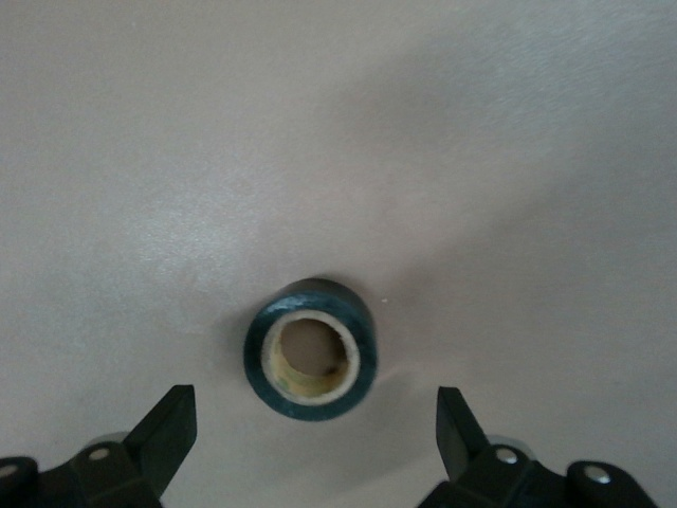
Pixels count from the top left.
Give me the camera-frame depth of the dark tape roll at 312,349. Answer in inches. ~6.6 in
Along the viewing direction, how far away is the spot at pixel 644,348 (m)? ~0.162 m
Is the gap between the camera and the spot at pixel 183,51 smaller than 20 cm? Yes
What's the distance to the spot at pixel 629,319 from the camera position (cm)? ~16.0 cm
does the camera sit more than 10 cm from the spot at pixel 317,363 Yes
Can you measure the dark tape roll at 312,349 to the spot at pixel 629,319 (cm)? ~12.6 cm
